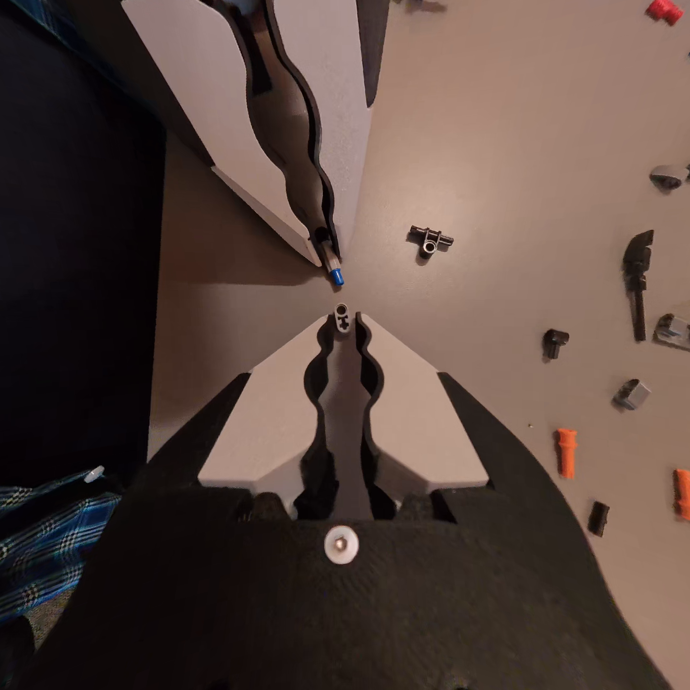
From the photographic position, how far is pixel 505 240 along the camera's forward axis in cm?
16.2

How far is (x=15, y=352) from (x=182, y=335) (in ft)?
0.196

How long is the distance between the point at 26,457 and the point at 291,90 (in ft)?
0.754

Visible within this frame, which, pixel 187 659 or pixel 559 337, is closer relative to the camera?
pixel 187 659

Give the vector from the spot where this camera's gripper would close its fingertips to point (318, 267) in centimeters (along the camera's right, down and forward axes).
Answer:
(-1.5, -2.8, 0.7)

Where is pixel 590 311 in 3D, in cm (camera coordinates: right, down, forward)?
(13.5, -1.8, 15.9)

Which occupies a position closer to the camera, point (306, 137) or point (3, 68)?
point (3, 68)

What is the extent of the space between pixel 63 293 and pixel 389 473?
0.493 feet

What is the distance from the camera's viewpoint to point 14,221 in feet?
0.358

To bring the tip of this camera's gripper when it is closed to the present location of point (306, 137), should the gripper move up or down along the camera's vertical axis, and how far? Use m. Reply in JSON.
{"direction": "up", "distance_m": 0.102}

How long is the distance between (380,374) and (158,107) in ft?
0.364

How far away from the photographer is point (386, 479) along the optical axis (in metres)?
0.072

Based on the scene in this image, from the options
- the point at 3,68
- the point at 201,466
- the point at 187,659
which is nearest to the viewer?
the point at 187,659

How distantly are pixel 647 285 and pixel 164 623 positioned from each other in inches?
9.38

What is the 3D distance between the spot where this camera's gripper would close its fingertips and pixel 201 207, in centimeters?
10.1

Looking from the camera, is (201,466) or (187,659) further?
(201,466)

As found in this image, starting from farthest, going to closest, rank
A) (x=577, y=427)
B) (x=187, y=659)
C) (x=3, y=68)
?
(x=577, y=427) > (x=3, y=68) > (x=187, y=659)

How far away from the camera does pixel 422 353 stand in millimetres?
157

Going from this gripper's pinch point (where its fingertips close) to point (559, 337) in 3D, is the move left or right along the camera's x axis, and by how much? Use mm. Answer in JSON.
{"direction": "right", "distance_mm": 111}

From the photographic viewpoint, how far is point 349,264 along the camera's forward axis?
0.524 feet

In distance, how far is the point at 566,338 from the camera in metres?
0.151

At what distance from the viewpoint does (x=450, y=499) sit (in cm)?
6.0

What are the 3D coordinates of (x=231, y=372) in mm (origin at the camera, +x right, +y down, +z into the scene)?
(-61, 15, 154)

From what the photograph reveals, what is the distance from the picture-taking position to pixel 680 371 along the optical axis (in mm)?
157

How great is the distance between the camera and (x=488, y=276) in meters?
0.160

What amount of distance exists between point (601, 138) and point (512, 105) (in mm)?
54

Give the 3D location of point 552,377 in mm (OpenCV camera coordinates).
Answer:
(112, 17, 156)
